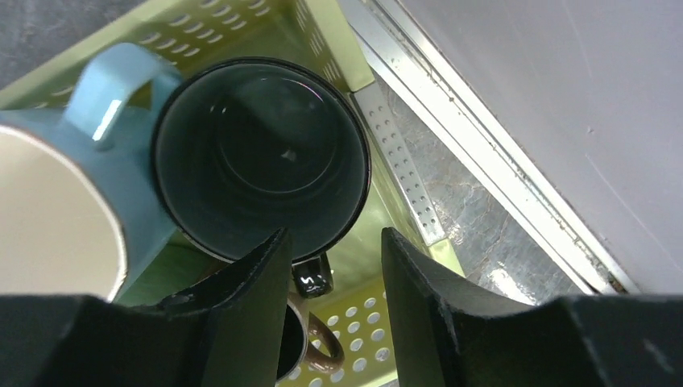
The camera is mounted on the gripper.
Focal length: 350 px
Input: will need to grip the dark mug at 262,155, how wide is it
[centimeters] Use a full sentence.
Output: The width across the dark mug at 262,155 works out to 8.9 cm.
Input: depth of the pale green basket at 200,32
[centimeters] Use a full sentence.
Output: Along the camera's viewing axis, the pale green basket at 200,32 is 16.6 cm out.
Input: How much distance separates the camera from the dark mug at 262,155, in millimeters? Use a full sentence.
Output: In camera coordinates, the dark mug at 262,155 has a depth of 178 mm.
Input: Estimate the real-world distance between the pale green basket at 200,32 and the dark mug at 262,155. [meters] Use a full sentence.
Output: The 3D distance between the pale green basket at 200,32 and the dark mug at 262,155 comes to 0.065 m.
